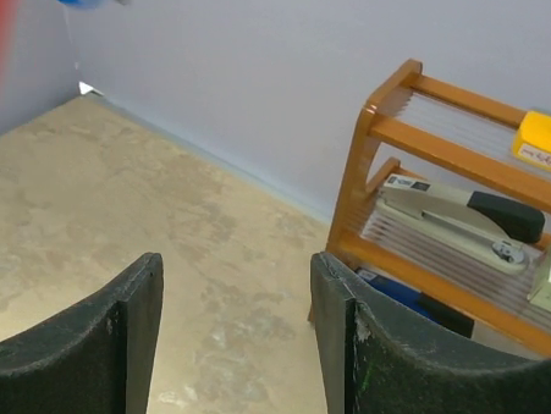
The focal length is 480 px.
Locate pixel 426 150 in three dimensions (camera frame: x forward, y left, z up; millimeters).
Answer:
(358, -110, 41)

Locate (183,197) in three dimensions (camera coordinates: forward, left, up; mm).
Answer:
(719, 139, 15)

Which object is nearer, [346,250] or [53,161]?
[346,250]

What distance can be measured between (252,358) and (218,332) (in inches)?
2.01

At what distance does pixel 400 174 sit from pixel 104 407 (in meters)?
0.487

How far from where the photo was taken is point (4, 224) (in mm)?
644

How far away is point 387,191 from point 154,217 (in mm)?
344

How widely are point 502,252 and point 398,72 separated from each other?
0.204 m

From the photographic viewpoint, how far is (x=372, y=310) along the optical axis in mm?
97

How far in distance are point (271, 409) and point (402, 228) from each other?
0.232m

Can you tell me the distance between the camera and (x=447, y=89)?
422 millimetres

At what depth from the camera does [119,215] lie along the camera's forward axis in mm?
678

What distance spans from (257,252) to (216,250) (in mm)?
55

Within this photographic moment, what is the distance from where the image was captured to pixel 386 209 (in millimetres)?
499

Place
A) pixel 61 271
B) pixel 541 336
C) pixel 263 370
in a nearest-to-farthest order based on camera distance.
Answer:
1. pixel 541 336
2. pixel 263 370
3. pixel 61 271

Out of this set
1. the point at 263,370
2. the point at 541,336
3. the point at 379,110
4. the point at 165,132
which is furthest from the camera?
the point at 165,132

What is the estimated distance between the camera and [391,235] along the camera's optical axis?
0.492 metres

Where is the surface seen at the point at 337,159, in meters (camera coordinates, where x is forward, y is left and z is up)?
(0.676, -0.086, 0.066)

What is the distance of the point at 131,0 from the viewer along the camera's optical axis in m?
0.735

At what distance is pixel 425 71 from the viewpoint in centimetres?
54.4

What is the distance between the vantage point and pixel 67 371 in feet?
0.214

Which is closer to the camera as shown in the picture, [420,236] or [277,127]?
[420,236]

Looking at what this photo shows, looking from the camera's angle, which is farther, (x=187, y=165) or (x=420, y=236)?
(x=187, y=165)
